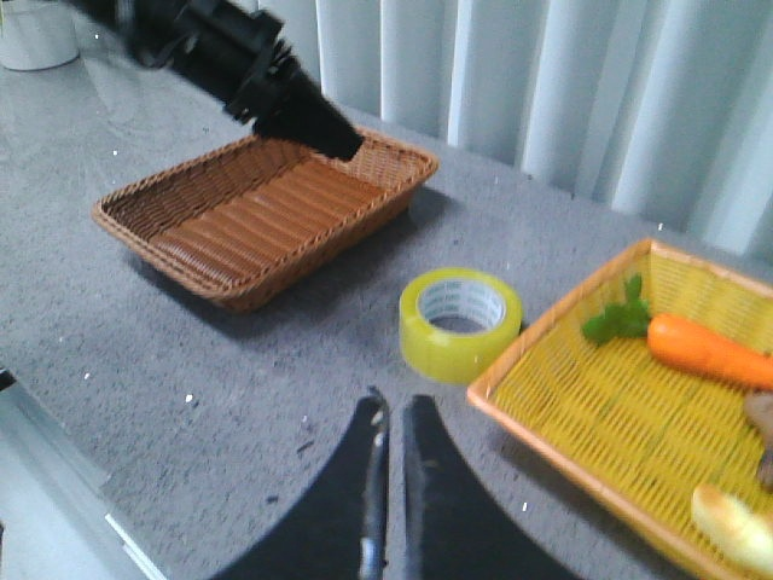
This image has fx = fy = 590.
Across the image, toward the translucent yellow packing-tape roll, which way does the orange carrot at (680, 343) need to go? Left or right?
Left.

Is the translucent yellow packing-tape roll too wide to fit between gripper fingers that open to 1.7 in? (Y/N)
Y.

